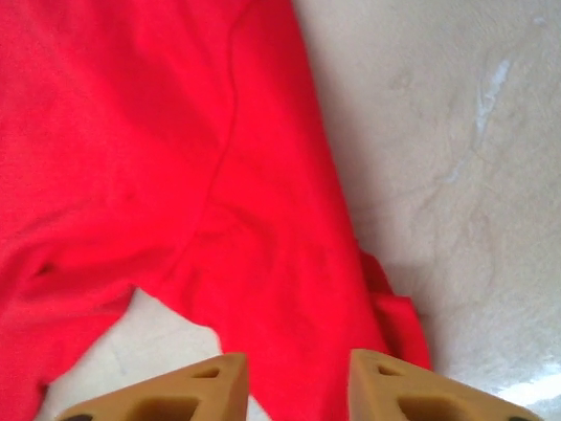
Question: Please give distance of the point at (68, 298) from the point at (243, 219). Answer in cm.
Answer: approx. 15.2 centimetres

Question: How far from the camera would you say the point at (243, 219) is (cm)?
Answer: approx. 19.3 centimetres

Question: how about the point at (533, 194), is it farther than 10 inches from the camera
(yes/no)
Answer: no

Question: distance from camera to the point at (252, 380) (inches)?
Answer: approx. 7.9 inches

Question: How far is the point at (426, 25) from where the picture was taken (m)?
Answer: approx. 0.143 metres

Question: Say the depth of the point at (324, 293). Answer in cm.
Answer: approx. 16.7 centimetres

